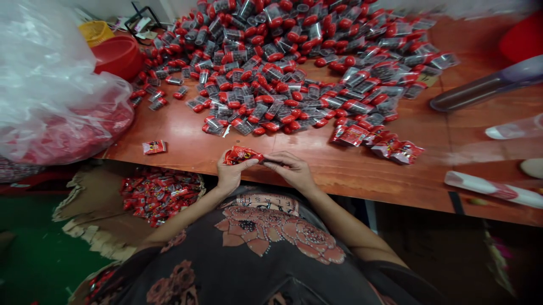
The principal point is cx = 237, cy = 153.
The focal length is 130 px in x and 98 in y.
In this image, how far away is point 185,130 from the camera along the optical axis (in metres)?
0.460

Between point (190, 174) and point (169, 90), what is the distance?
18.50 inches

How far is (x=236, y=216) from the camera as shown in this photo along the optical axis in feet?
0.686

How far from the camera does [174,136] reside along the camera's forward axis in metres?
0.459

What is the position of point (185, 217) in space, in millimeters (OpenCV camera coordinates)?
(-110, 180, 280)

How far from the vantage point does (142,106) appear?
20.22 inches

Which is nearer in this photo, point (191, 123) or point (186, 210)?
point (186, 210)

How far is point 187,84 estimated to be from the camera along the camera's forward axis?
518 mm

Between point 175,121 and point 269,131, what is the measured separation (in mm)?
336

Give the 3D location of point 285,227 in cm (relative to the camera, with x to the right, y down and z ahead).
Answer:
(6.8, 14.2, 19.1)

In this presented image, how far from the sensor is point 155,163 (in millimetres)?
444

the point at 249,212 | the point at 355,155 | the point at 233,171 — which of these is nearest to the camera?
the point at 249,212

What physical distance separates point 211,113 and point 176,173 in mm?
397

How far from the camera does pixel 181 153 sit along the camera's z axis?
43.5 cm

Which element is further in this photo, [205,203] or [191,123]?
[191,123]

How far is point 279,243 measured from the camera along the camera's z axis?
16.5cm

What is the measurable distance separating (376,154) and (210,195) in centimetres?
46.5

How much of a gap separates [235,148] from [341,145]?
32.0 cm

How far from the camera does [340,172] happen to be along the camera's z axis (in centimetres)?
36.7

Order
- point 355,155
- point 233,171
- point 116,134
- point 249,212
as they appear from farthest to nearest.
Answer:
point 116,134, point 355,155, point 233,171, point 249,212

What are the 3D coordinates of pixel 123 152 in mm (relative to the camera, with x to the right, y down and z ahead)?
(-405, 1, 472)

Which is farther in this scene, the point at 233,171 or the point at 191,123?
the point at 191,123

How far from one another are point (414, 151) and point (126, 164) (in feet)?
3.705
